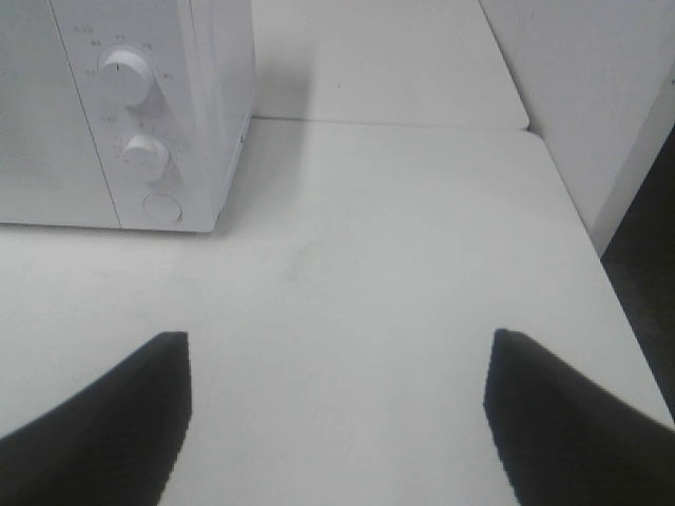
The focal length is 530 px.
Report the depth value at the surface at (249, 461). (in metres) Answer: 0.381 metres
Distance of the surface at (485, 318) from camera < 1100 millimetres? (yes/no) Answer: yes
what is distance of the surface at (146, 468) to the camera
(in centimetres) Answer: 9.6 centimetres
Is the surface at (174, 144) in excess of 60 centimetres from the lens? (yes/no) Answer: no
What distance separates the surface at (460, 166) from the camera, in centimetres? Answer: 65.9 centimetres
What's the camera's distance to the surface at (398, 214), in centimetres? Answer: 58.7 centimetres
